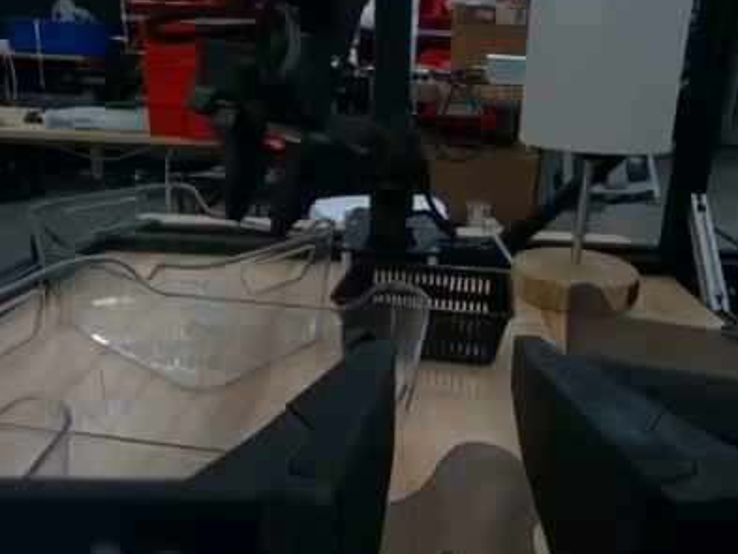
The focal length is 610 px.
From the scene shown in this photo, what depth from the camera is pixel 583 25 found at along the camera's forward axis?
559 millimetres

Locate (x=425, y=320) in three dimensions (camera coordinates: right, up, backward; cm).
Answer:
(5.0, -3.7, -53.2)

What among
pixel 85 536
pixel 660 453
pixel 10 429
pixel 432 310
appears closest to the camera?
pixel 85 536

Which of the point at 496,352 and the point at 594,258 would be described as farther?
the point at 594,258

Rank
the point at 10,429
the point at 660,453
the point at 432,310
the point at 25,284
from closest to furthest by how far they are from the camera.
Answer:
the point at 660,453 < the point at 10,429 < the point at 432,310 < the point at 25,284

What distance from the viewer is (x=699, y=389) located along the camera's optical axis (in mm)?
347

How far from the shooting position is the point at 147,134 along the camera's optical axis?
2.22 meters

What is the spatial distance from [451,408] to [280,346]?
0.17 meters

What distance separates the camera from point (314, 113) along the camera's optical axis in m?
0.43

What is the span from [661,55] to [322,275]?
436 millimetres

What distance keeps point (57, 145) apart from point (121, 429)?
207.1 cm

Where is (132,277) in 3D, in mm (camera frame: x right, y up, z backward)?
(-261, 1, -694)

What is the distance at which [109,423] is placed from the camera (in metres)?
0.44

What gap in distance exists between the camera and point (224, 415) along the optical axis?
453 millimetres

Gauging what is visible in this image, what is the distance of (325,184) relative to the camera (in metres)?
0.48

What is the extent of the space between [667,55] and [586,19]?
0.288 feet

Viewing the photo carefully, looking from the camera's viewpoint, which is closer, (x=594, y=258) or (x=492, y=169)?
(x=594, y=258)

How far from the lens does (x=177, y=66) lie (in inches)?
84.45

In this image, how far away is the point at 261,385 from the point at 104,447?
124 millimetres

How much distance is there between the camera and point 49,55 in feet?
11.73

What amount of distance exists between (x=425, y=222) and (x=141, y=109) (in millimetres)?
2119

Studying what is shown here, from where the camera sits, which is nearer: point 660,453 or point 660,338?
point 660,453

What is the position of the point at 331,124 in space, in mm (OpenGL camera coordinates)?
(-27, 114, -457)
